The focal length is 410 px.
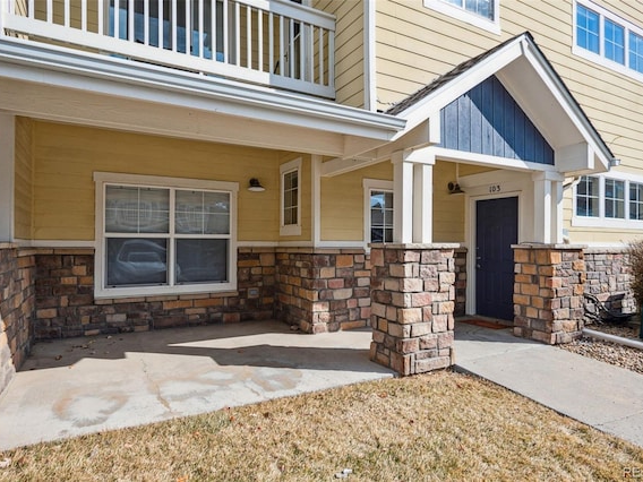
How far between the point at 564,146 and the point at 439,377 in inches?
151

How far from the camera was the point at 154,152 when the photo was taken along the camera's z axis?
21.1ft

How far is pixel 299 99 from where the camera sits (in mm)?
3901

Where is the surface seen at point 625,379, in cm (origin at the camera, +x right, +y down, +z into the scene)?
(328, 149, 427)

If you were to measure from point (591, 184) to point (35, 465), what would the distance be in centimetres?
928

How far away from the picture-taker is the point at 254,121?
4.20m

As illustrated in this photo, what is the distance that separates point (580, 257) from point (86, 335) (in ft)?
24.1

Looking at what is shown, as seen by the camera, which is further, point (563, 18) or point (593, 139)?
point (563, 18)

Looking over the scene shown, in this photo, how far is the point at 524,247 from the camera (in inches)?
232

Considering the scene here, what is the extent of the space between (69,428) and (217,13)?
271 inches

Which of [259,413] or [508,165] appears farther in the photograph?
[508,165]

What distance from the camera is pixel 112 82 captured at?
321 centimetres

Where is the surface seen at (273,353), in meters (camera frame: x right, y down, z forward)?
(-0.61, 1.43, 5.15)

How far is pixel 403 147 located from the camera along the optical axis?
4.61 m

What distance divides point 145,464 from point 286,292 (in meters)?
4.27

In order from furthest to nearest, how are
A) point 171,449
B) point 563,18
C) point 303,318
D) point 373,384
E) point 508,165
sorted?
point 563,18
point 303,318
point 508,165
point 373,384
point 171,449

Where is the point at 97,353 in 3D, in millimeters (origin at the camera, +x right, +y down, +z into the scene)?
(-2786, 1406, 5152)

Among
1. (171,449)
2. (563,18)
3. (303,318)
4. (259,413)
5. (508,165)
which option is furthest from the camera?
(563,18)

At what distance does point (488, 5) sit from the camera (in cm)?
656

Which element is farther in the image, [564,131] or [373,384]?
[564,131]

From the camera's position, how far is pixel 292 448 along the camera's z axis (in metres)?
2.99

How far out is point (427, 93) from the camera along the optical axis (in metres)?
4.49

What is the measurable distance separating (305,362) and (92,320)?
344 centimetres
